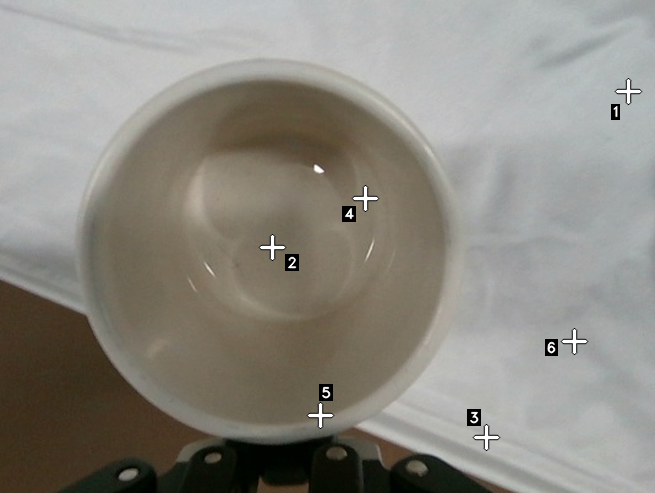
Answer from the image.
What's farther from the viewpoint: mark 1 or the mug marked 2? mark 1
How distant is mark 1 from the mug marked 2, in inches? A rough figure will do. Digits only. 11
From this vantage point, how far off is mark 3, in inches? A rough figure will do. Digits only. 14
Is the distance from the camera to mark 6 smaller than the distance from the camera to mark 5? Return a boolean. False
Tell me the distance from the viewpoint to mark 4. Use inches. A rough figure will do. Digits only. 7
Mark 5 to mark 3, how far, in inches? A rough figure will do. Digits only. 11
